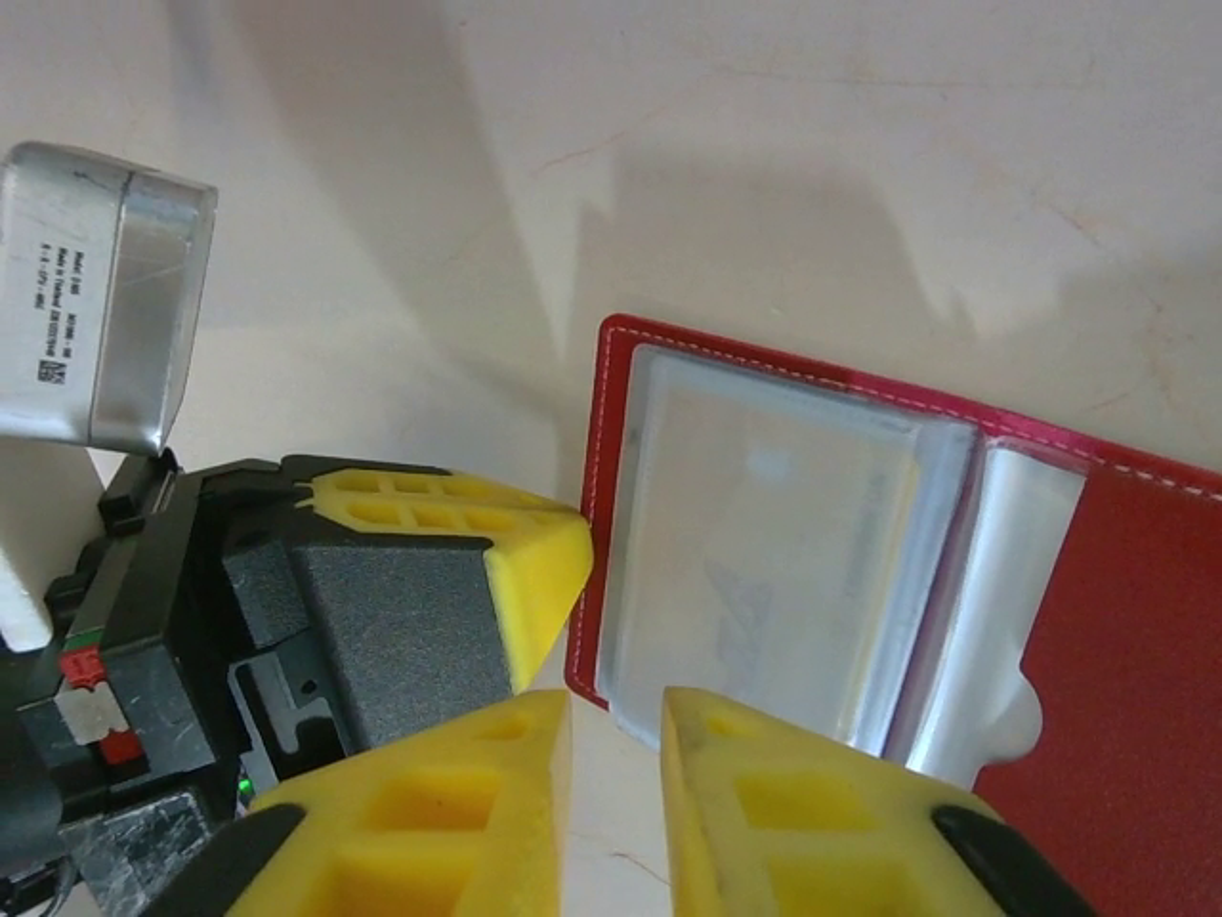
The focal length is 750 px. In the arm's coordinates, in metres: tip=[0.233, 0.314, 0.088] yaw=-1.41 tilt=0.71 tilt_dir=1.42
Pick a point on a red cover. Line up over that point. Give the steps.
Red cover: at (1117, 788)
Spot straight below the gripper: (828, 572)
Gap right in the image ≈ 0.050 m
Gap up in the image ≈ -0.025 m
Image right, in the arm's axes = (cos(yaw), sin(yaw)) = (cos(-1.41), sin(-1.41)) = (0.160, -0.987)
Image up, in the arm's axes = (-sin(yaw), cos(yaw)) = (0.987, 0.160)
Move = gap right * image right + gap up * image up = 0.050 * (0.160, -0.987) + (-0.025) * (0.987, 0.160) = (-0.017, -0.053) m
Target = tip + move = (0.233, 0.314) + (-0.017, -0.053) = (0.216, 0.261) m
Distance to move = sqrt((-0.017)^2 + (-0.053)^2) = 0.056 m
Lined up to begin with (within 0.02 m)? 0.056 >= 0.02, so no
